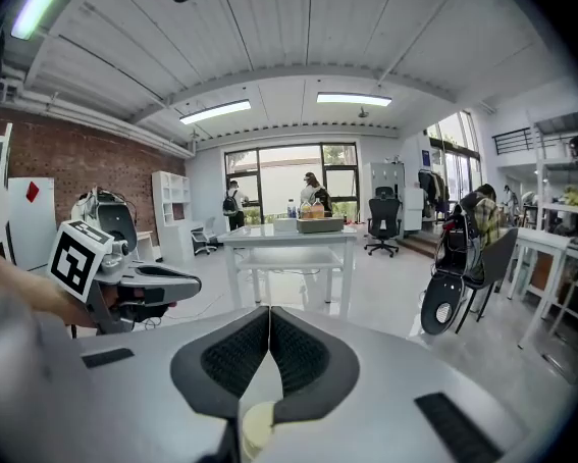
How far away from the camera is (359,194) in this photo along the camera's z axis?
3976 mm

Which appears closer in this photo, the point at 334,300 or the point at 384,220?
the point at 334,300

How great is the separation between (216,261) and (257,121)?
10.464 feet

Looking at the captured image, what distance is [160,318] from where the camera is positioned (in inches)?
41.84

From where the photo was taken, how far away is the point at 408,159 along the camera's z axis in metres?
3.364

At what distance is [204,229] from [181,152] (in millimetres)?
2043

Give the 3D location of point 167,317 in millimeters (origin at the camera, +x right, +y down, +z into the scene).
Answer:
(-1147, 839, 1099)

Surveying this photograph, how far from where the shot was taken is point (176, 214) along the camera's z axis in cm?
327.6

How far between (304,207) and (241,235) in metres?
0.616

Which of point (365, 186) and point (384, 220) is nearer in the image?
point (384, 220)

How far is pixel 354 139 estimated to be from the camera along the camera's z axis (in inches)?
142.52

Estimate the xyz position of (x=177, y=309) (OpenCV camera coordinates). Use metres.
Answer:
(-1.130, 0.815, 1.247)

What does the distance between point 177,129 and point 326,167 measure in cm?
374.0

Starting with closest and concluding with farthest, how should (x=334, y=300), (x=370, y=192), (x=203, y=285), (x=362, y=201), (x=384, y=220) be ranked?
(x=334, y=300) → (x=203, y=285) → (x=384, y=220) → (x=370, y=192) → (x=362, y=201)

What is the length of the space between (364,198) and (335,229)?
3310 millimetres

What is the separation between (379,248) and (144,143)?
5.365m

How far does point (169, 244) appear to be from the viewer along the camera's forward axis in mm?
2694

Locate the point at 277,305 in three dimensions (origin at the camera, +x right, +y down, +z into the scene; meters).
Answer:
(-0.102, 0.735, 1.439)

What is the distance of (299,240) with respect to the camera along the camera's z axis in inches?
32.19

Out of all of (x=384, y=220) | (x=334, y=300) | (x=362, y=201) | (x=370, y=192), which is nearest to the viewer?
(x=334, y=300)

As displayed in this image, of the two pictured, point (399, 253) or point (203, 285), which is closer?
point (203, 285)

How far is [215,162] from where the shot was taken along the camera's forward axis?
142.84 inches

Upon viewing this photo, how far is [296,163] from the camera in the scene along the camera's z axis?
153.48 inches
